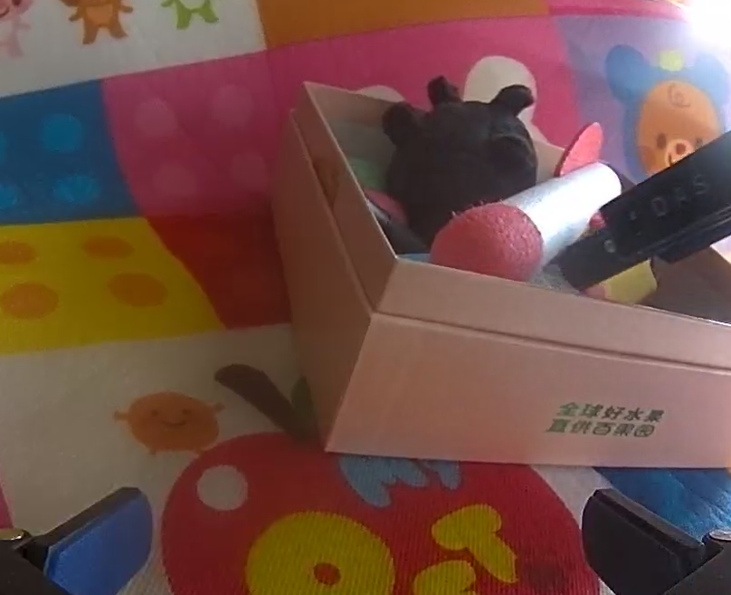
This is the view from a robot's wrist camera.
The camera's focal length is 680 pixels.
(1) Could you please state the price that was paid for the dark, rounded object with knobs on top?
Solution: The photo cannot show that.
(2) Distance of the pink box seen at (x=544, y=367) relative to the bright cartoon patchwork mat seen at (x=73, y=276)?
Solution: roughly 18.0 cm
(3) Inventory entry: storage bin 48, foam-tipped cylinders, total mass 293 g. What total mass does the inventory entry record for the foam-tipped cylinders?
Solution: 293 g
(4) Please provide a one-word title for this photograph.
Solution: Clutter
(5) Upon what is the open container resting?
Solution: It is resting on a colourful mat printed with cartoon designs.
